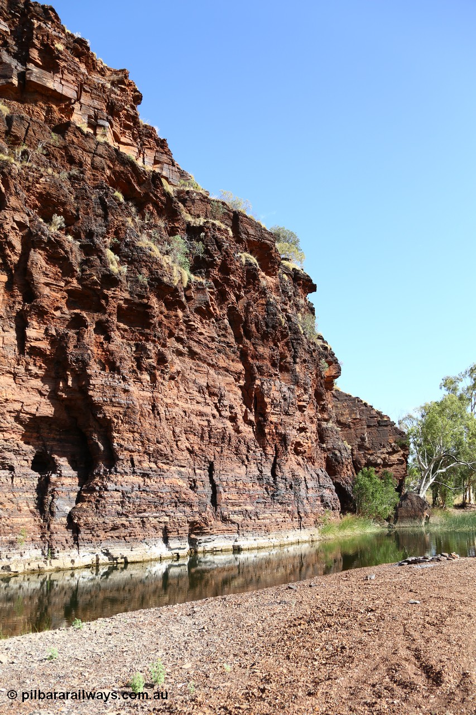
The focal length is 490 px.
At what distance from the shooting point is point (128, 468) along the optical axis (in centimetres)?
2175

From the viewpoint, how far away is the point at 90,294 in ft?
74.1

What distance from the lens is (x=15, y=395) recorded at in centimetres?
1952

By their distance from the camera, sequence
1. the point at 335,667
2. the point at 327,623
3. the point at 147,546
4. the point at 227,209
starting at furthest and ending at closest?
the point at 227,209
the point at 147,546
the point at 327,623
the point at 335,667

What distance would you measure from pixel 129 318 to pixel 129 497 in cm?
854

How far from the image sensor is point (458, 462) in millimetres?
49406

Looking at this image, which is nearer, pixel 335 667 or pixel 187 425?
pixel 335 667

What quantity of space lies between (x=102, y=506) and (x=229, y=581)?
6.42 meters

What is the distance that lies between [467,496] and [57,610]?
196 ft

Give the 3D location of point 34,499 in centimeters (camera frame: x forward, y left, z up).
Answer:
(1894, 781, -542)

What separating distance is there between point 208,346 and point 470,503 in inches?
1802

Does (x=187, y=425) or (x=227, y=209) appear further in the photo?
(x=227, y=209)

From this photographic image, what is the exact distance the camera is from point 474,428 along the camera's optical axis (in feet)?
165

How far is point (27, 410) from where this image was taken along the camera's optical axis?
64.6 feet

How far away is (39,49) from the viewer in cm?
2470

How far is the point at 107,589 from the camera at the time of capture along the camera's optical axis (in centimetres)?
1475

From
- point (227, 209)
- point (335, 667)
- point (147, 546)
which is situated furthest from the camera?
point (227, 209)

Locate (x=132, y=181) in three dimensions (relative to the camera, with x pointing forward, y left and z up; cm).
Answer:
(2695, 576, 961)

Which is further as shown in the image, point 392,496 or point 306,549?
point 392,496

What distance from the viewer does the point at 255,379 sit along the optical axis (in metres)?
32.4

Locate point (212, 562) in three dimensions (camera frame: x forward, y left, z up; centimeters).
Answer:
(2142, 111, -887)

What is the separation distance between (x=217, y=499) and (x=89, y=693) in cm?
1963

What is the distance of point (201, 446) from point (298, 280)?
2180 centimetres
